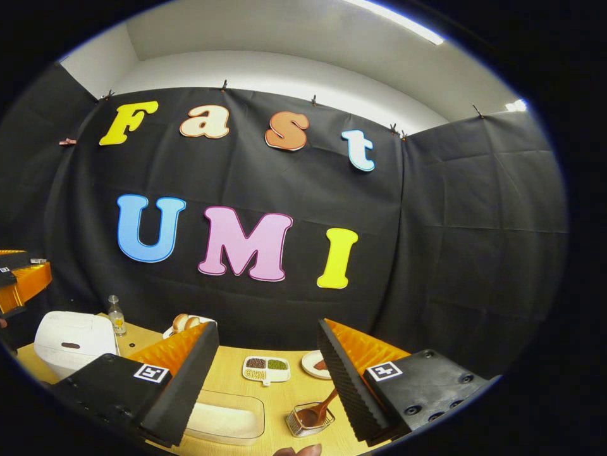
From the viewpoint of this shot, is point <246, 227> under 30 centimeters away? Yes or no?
no

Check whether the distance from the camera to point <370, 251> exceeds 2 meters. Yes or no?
no

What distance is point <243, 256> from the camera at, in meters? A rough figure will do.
0.77

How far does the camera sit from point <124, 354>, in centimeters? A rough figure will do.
33

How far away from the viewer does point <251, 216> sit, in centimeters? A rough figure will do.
79

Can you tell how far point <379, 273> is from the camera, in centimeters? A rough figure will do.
96

